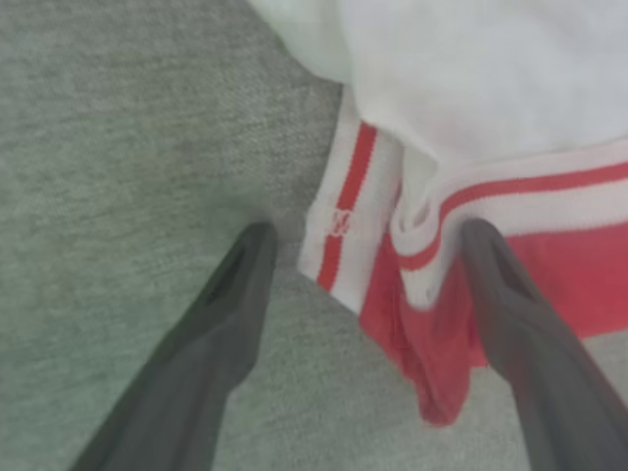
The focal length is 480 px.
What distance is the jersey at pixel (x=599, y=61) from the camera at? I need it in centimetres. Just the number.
9.4
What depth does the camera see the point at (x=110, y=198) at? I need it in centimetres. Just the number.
9.4
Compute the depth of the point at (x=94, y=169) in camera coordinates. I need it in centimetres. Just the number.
9.2
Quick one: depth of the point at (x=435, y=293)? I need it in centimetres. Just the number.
10.5
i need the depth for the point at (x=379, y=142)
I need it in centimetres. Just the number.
9.5
